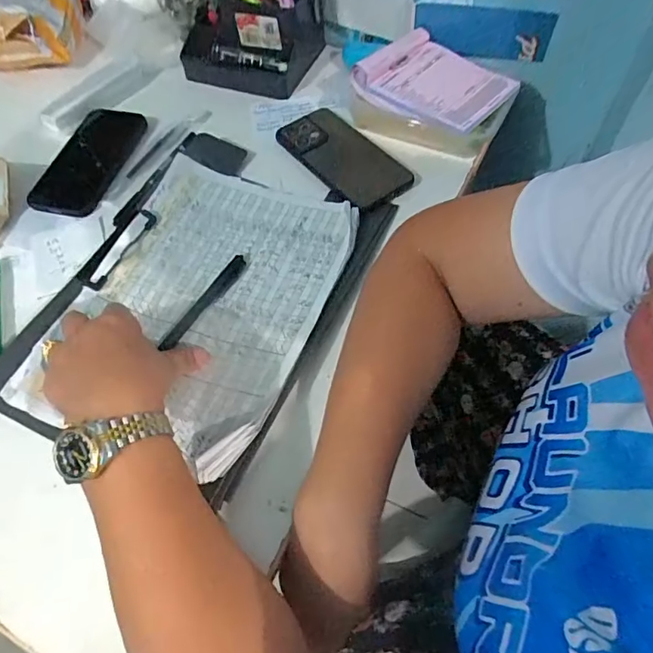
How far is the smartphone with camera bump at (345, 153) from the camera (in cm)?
52.0
